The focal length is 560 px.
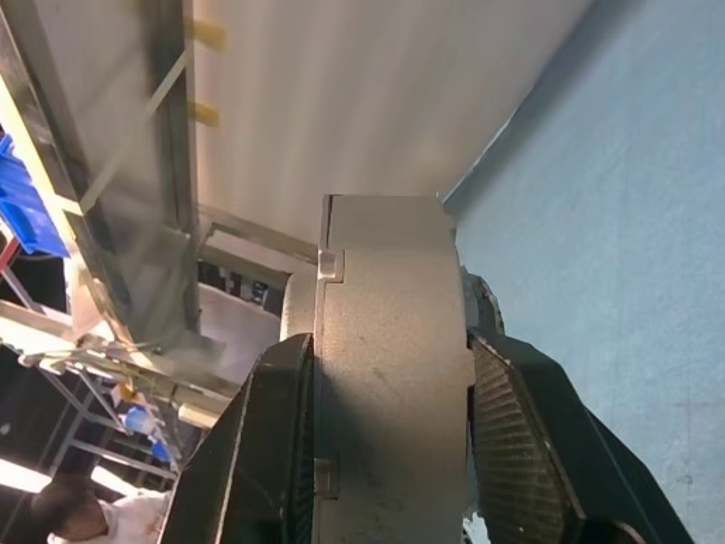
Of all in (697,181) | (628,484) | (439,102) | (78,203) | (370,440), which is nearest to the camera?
(628,484)

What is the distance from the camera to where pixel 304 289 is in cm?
11.2

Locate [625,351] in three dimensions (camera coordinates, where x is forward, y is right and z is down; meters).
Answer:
(0.337, 0.154, 0.047)

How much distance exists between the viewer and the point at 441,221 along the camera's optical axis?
0.371 feet

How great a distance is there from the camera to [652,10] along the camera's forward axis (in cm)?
51.3

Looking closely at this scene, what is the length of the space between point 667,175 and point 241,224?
3.130 feet

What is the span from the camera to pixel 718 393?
0.836ft

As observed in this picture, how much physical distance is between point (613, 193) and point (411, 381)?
16.22 inches

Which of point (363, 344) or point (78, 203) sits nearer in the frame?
point (363, 344)

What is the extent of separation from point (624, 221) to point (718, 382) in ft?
0.58

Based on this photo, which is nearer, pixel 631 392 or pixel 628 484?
pixel 628 484

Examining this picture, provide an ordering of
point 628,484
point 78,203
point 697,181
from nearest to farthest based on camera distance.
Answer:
point 628,484 < point 697,181 < point 78,203

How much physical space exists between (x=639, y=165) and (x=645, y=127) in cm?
3.6

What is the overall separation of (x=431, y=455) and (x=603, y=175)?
446 mm

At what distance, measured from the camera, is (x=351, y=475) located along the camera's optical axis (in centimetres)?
8.9

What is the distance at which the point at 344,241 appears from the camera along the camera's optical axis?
108 mm

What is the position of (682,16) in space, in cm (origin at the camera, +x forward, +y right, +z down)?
(46.1, 25.1, -20.2)

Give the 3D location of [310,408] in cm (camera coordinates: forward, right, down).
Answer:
(8.2, -0.8, 2.0)

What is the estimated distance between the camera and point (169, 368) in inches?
42.71

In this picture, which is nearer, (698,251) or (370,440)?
(370,440)

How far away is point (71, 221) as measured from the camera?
616 mm

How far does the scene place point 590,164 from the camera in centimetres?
51.1

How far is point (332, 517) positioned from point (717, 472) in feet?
0.71
